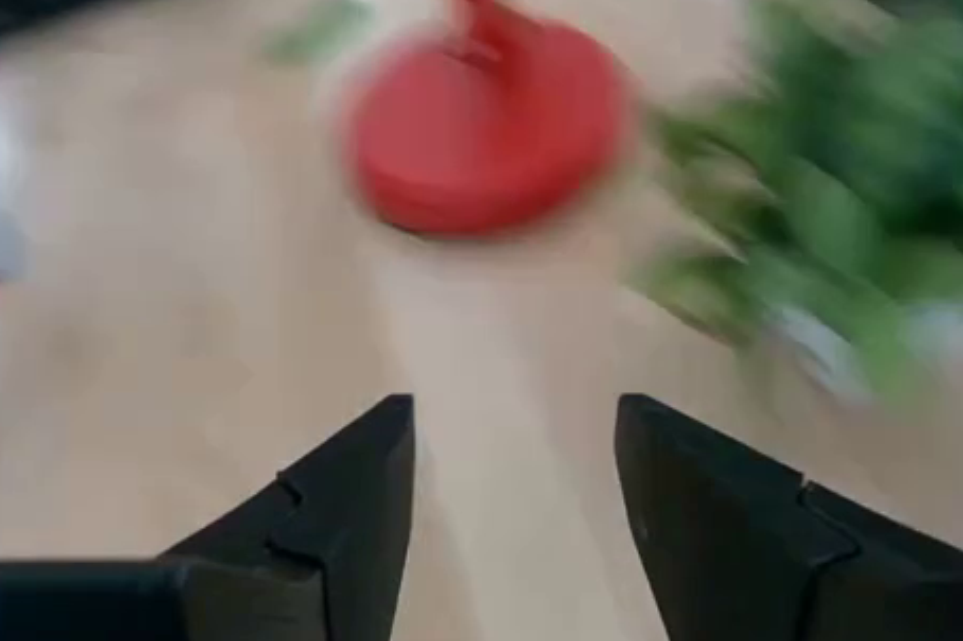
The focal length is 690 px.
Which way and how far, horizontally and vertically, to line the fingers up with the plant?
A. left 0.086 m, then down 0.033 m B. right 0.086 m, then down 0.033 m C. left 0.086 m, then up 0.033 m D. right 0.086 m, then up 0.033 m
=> D
